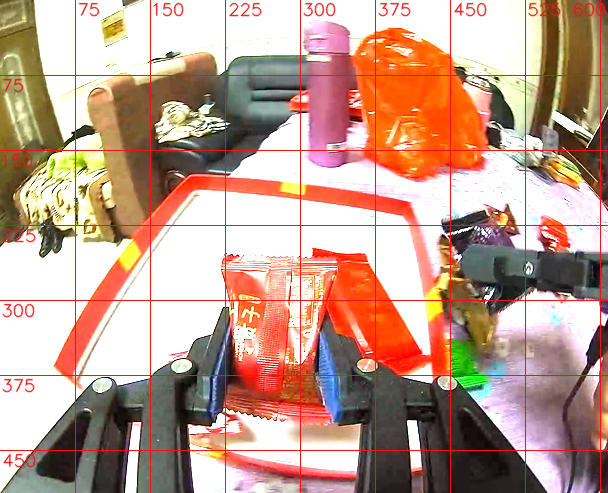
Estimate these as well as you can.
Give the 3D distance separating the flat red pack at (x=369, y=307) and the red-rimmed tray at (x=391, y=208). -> Roughly 14.0 cm.
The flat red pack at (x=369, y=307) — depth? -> I'd say 19.2 cm.
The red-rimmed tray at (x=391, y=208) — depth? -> It's about 29.0 cm away.
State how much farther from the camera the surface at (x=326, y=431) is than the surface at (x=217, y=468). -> It's 2.7 cm deeper.
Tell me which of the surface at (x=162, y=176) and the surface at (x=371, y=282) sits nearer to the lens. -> Looks like the surface at (x=371, y=282).
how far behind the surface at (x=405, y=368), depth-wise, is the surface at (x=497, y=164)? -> About 29.7 cm.
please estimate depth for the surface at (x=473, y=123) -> Depth: 38.1 cm.
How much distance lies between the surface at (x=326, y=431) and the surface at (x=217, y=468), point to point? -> My estimate is 7.0 cm.
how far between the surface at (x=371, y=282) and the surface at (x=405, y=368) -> Just about 7.5 cm.
